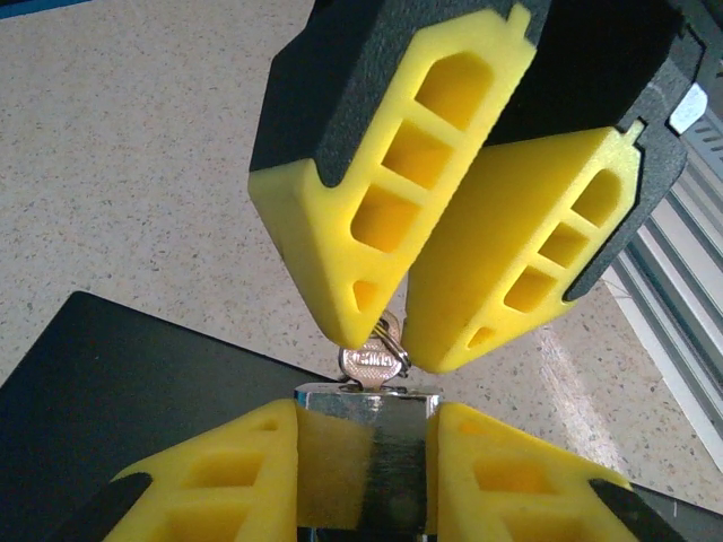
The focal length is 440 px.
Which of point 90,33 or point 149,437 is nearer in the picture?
point 149,437

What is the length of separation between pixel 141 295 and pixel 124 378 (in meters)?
0.234

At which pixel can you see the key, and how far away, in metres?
[371,364], 0.092 metres

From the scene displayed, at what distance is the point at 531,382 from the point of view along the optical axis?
29.0cm

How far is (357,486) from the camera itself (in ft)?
0.269

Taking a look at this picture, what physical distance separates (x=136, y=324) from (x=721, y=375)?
1.155 feet

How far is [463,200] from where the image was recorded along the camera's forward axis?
0.363 ft

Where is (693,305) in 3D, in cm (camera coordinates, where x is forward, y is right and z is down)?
(30.9, 23.5, 2.5)

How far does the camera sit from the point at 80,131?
0.416m

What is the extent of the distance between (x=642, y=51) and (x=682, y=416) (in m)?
0.278

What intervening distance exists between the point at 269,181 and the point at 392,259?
0.082 feet

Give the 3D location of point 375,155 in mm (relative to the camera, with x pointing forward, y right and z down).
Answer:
(66, 2, -17)

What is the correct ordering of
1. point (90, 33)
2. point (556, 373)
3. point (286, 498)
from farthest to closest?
point (90, 33)
point (556, 373)
point (286, 498)

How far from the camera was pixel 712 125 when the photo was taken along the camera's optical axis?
1.256ft

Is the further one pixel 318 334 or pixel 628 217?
pixel 318 334

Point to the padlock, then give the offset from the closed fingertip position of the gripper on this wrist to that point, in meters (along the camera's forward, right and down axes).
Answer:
[373, 480], offset (-0.011, 0.001, 0.005)

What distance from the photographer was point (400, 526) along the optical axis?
80 millimetres

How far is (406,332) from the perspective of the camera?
111 millimetres

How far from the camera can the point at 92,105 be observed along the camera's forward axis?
1.417 ft
